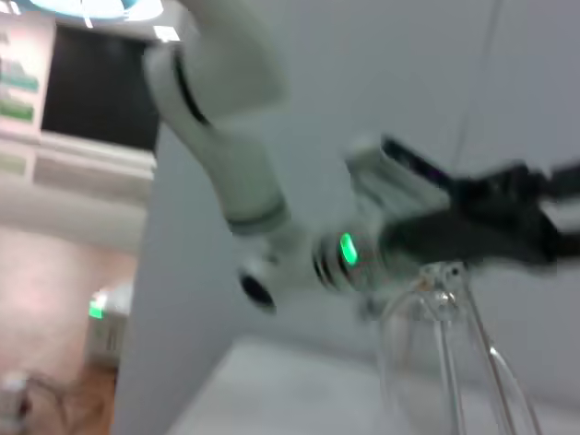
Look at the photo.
Q1. What depth does the camera see the surface at x=31, y=47 at?
A1. 6.05m

Q2. What depth does the camera see the surface at x=131, y=142 at?
A2. 6.21m

Q3. What depth does the camera see the surface at x=31, y=217 at?
A3. 4.83m

Q4. What depth does the camera see the surface at x=526, y=15 at?
A4. 0.69m

Q5. What depth does the camera see the surface at x=271, y=370 at?
A5. 0.70m

Q6. What depth does the camera see the surface at x=5, y=43 at?
A6. 6.01m

Q7. Say the depth of the surface at x=53, y=383.
A7. 2.21m

Q8. Compute the norm of the vector from the surface at x=31, y=47 to the surface at x=31, y=217.
A8. 2.25m

